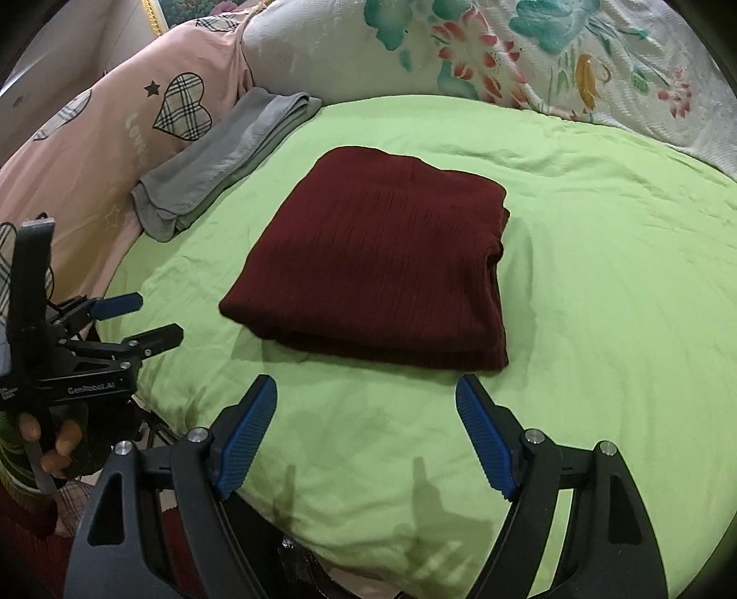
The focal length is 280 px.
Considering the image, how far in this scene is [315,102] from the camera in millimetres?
584

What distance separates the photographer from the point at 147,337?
0.158 m

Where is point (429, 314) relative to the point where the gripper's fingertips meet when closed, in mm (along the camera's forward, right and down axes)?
(61, 43, -28)

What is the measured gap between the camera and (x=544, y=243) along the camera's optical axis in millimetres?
255

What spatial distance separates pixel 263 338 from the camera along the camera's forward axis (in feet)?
0.823

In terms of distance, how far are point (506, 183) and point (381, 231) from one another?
0.238m

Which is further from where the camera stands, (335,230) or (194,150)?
(194,150)

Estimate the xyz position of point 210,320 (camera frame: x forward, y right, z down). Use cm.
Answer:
(29.7, -18.2, 2.2)

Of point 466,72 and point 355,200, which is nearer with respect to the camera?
point 355,200

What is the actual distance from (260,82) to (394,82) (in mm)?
426

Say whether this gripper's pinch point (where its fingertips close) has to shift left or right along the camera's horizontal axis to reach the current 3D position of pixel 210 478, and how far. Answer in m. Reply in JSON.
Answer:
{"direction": "left", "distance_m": 0.045}

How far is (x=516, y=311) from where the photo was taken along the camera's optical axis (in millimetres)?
220

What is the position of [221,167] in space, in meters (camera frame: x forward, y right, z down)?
(0.492, -0.302, -0.285)

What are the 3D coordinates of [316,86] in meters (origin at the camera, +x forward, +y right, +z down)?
(0.572, -0.126, -0.563)

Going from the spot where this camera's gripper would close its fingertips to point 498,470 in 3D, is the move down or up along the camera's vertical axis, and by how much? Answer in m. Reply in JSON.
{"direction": "down", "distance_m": 0.018}

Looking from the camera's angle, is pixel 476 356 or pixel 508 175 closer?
pixel 476 356

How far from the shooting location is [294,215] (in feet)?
0.845

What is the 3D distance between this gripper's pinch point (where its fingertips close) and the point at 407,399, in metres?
0.087

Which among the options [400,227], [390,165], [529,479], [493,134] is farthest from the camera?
[493,134]

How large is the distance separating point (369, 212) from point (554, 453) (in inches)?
8.88

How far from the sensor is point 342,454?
188 mm

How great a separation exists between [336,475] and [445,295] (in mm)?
154

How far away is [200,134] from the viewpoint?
0.593 m

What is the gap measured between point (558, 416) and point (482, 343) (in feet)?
0.268

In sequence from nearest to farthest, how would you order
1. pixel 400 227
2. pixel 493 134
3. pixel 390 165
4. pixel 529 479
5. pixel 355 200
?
pixel 529 479
pixel 400 227
pixel 355 200
pixel 390 165
pixel 493 134

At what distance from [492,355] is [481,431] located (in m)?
0.109

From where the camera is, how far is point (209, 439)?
72mm
